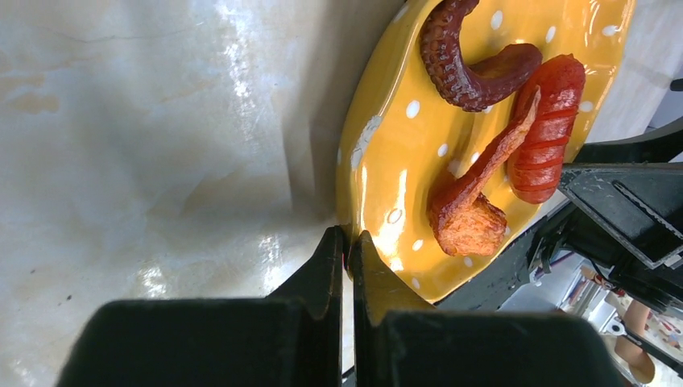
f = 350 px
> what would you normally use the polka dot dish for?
it's normally used for holding or serving food.
> How far is the yellow plate seen at (394, 152) from the red sausage seen at (548, 128)?
8.7 cm
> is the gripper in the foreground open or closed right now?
it's closed, or very nearly, with its fingertips together at the rim of the dish.
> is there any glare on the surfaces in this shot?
yes, there are bright reflections on both the shiny tabletop and the glossy dish.
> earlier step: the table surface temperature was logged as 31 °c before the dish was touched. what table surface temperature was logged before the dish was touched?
it was logged as 31 °c.
> How far off is the point at (132, 82) from whoever took this picture?
8.2 cm
> Compute the depth of the yellow plate seen at (394, 152) in camera coordinates.
14.2 cm
